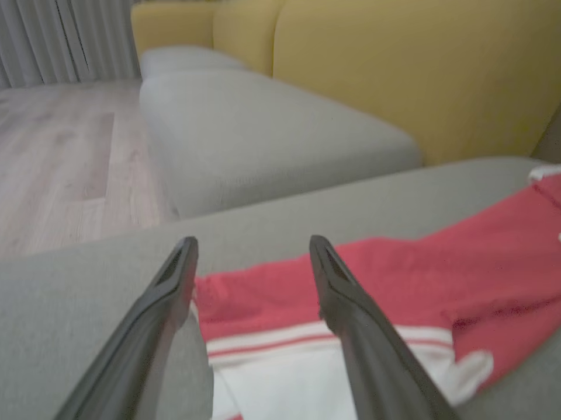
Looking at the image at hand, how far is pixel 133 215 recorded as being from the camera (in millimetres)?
945

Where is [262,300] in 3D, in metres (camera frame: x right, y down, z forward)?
(-0.013, 0.067, 0.206)

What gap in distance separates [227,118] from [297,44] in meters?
0.759

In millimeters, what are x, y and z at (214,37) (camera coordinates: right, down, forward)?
(-544, -1417, 2332)

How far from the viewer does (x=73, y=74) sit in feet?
8.898

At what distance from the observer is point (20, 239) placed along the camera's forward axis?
795 mm

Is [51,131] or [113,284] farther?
[51,131]

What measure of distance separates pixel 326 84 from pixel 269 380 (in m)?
1.114

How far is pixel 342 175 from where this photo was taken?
61.2 centimetres

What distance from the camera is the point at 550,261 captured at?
0.270 metres

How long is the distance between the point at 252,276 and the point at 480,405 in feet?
0.552

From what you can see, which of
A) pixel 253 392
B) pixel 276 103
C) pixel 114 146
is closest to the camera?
pixel 253 392

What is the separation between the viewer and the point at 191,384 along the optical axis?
0.572 ft

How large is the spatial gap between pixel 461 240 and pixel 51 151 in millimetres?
1732

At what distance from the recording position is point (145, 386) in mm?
56

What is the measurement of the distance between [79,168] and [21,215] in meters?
0.379

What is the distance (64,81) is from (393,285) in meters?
3.636

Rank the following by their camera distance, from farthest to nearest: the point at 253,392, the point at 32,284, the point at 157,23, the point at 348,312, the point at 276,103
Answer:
the point at 157,23 → the point at 276,103 → the point at 32,284 → the point at 253,392 → the point at 348,312

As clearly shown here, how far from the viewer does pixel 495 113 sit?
66.3cm

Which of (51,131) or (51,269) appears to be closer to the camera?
(51,269)

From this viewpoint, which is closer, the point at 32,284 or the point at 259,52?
the point at 32,284

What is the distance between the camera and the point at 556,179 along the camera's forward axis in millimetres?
360

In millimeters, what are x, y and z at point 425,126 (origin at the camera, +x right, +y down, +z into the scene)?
(365, -210, 764)
